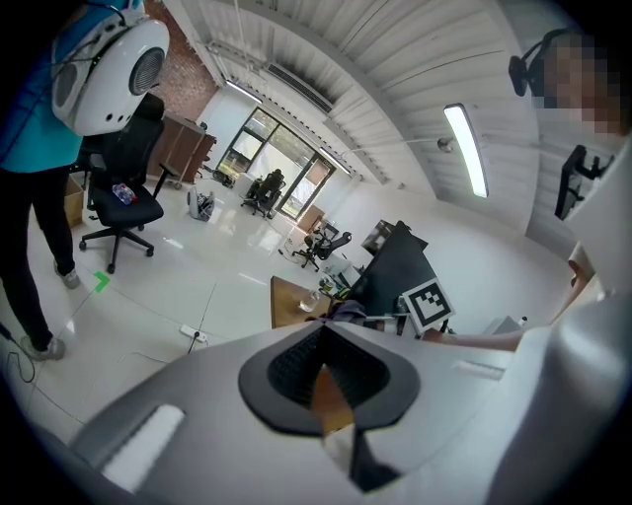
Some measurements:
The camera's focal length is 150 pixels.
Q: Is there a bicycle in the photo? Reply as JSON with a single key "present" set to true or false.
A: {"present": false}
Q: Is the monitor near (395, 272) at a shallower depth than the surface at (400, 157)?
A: Yes.
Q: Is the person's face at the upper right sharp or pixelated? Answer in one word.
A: Pixelated
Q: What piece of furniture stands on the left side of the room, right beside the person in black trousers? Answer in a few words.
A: A black office chair
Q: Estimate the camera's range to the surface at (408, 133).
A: Approx. 1.70 metres.
